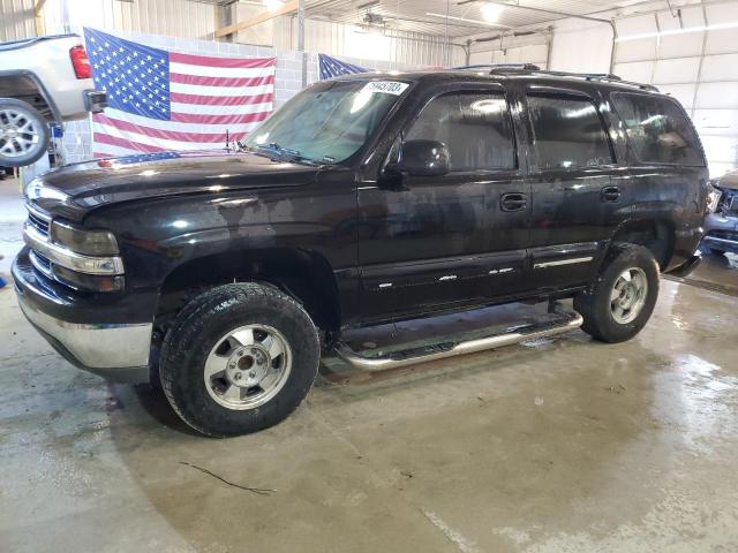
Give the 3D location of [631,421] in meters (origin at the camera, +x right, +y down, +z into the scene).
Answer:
(1.51, 0.83, 3.34)

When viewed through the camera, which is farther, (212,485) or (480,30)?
(480,30)

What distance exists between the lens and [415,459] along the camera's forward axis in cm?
286

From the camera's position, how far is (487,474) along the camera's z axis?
2764mm

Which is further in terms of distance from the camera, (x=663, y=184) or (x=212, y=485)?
(x=663, y=184)

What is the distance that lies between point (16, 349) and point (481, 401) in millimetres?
3114

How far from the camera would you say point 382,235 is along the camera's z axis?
3.08 metres

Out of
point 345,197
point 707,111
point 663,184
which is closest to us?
point 345,197

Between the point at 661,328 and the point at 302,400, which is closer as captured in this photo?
the point at 302,400

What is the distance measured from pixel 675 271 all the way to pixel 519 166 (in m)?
2.15

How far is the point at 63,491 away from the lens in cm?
249

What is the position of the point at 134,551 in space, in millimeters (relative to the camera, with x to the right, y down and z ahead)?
(-876, 1027, 2162)

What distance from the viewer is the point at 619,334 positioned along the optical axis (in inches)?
177

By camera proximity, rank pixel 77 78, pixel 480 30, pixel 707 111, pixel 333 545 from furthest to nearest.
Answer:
pixel 480 30 > pixel 707 111 > pixel 77 78 > pixel 333 545

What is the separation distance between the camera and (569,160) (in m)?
3.82

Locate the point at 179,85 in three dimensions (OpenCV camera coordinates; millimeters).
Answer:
(-2610, -2626, 7969)

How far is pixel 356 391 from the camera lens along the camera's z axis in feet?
11.6

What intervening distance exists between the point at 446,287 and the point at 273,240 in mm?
1157

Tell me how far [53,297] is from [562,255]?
9.86 ft

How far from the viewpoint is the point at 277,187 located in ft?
9.13

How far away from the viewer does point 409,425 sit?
3.18 meters

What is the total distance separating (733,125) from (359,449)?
54.4 ft

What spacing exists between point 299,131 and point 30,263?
1.67 metres
